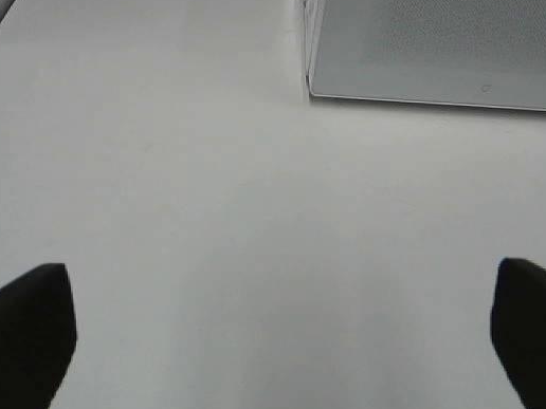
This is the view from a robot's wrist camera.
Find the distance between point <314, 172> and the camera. 45.7 cm
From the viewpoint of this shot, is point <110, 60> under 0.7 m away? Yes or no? yes
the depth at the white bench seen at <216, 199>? 43.6 cm
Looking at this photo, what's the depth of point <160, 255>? 40.3 cm
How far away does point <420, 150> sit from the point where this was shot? 47.6 cm
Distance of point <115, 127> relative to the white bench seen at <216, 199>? 12.7 cm
